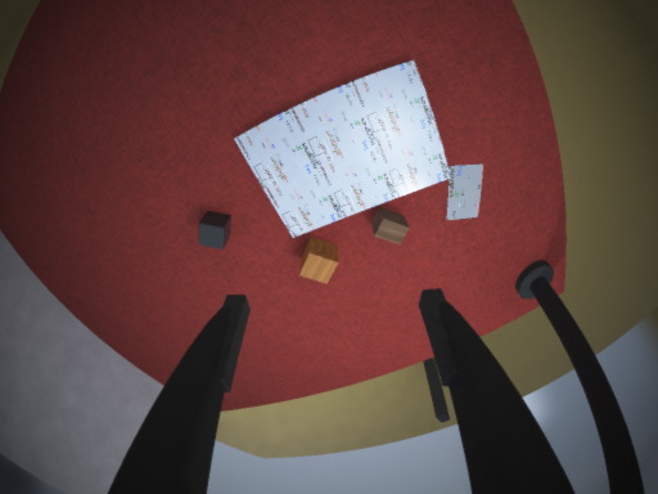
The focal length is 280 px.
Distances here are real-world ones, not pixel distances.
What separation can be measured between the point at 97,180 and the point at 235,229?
0.890 ft

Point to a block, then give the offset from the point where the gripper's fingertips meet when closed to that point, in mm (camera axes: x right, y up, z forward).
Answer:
(390,225), offset (78, 49, 252)

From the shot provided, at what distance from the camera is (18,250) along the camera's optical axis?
1.419 feet

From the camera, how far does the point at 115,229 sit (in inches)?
15.80

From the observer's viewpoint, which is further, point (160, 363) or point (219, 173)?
point (160, 363)

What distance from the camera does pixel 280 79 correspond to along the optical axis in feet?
0.934

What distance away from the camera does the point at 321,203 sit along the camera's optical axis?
14.51 inches

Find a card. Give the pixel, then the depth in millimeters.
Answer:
[464, 191], 363 millimeters

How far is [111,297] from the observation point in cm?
50.6

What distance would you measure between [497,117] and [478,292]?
1.062 feet

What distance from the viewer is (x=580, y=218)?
4.477ft

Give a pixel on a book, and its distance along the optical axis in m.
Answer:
(347, 149), 0.326 m

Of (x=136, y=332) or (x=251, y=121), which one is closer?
(x=251, y=121)

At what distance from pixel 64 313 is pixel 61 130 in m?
0.566

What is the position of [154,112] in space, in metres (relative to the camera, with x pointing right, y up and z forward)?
(-0.237, 0.182, 0.296)

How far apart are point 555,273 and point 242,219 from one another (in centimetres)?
62.4

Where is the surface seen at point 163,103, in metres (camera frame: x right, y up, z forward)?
(-0.219, 0.190, 0.291)

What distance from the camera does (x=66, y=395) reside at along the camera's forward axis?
432 millimetres

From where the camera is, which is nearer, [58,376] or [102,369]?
[58,376]

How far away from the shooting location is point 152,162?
338mm

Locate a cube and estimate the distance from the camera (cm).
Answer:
[215, 229], 35.9 cm
